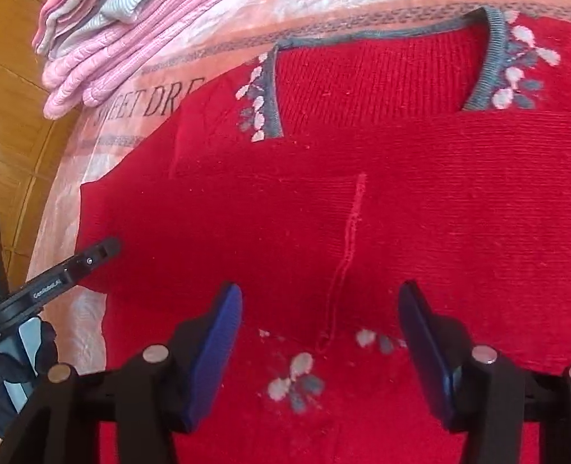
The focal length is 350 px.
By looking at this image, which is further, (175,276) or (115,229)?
(115,229)

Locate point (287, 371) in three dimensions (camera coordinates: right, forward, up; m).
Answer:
(0.000, 0.161, -0.069)

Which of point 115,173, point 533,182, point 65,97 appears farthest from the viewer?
point 65,97

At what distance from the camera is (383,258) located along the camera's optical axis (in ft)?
0.477

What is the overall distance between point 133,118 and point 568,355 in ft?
1.488

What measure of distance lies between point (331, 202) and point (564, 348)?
12.7 centimetres

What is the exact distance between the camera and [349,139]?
0.568 feet

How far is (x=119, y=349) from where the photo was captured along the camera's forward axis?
260 mm

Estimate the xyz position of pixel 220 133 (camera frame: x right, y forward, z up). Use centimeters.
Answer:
(-5.1, 25.3, 7.5)

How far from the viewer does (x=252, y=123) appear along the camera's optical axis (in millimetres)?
233

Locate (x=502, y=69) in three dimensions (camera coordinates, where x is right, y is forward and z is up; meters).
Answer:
(0.108, 0.132, 0.080)

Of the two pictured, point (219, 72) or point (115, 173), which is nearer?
point (219, 72)

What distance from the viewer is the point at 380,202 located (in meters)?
0.151

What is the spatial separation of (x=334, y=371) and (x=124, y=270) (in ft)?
0.695

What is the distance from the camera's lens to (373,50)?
7.31 inches

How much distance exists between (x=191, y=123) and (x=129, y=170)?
10.3cm

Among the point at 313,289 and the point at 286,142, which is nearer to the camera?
the point at 313,289

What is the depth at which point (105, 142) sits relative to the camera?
16.37 inches

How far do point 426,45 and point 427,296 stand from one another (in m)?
0.142

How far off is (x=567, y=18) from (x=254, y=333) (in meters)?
0.257

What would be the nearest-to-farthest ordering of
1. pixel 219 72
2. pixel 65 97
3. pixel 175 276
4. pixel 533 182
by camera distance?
pixel 533 182 < pixel 175 276 < pixel 219 72 < pixel 65 97

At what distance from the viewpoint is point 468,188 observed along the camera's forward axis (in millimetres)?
128

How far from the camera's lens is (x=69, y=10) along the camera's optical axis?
1.164 ft
